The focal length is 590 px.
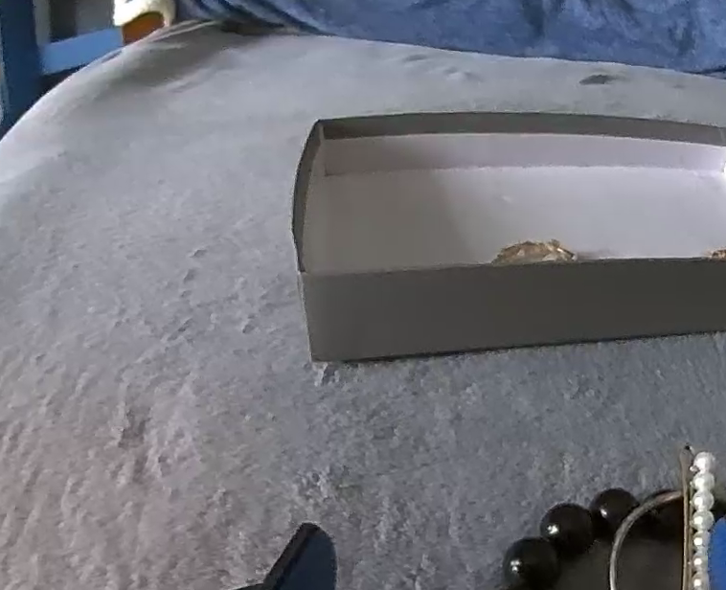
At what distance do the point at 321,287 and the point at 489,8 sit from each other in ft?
2.858

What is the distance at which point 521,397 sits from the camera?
187mm

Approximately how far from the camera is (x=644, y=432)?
0.168m

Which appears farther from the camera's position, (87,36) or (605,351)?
(87,36)

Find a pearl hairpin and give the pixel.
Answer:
(702, 558)

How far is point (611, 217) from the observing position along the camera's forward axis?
11.72 inches

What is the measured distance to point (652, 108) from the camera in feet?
1.768

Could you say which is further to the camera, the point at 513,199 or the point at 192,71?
the point at 192,71

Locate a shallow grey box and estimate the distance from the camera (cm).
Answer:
(601, 309), 19.8 cm

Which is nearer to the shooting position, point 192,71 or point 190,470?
point 190,470

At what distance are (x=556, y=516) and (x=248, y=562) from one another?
0.269 ft

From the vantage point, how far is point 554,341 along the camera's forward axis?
206mm

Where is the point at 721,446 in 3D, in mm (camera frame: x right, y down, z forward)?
(113, 47, 159)

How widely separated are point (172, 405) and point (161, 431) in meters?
0.012

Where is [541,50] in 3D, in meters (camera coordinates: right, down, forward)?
(0.271, -0.415, 0.894)

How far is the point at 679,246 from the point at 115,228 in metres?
0.309

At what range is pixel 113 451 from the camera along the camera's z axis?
180 millimetres

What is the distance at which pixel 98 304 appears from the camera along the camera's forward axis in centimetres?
25.5

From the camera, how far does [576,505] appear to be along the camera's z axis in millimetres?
138
